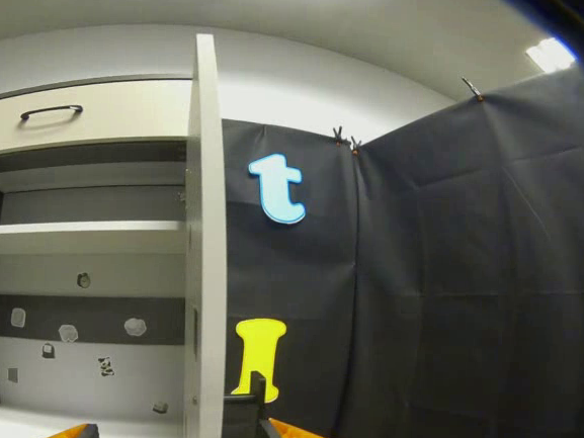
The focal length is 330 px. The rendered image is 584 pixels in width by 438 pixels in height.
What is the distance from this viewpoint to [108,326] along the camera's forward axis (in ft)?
2.016

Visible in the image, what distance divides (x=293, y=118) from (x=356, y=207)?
46.8 centimetres

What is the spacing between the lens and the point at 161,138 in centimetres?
47.7

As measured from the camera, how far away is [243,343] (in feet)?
2.960

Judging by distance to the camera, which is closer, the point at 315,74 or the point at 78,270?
the point at 78,270

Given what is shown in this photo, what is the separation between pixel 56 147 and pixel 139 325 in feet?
1.588

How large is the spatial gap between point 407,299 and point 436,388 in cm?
33.2

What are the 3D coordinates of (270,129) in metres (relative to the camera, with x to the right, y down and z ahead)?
(-0.058, -0.378, 1.191)

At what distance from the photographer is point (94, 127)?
1.448 feet

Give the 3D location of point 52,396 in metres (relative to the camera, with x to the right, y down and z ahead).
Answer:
(-0.542, 0.471, 0.500)

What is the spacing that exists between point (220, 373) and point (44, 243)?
0.505 meters

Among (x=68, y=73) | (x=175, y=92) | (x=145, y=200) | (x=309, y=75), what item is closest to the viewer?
(x=175, y=92)

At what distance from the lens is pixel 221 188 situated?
0.209m

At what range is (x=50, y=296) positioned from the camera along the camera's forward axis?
579mm

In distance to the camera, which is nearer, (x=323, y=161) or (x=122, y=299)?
(x=122, y=299)

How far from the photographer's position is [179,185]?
754 mm

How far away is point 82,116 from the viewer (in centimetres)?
44.0

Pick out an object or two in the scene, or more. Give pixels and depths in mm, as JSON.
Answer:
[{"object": "tall shoe cabinet", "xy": [73, 116], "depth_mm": 434}]
